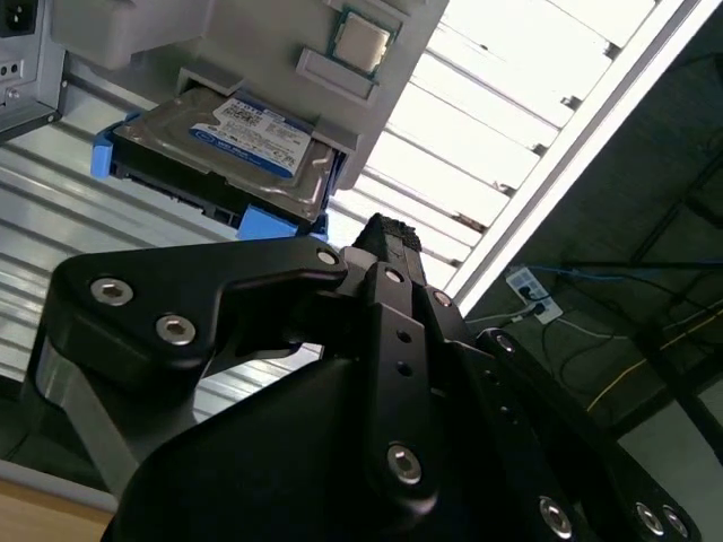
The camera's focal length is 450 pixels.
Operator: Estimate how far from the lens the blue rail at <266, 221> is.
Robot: 8.5 inches.
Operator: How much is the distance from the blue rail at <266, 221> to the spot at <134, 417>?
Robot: 6.2 inches.
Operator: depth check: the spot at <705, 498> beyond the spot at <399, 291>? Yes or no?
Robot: Yes.
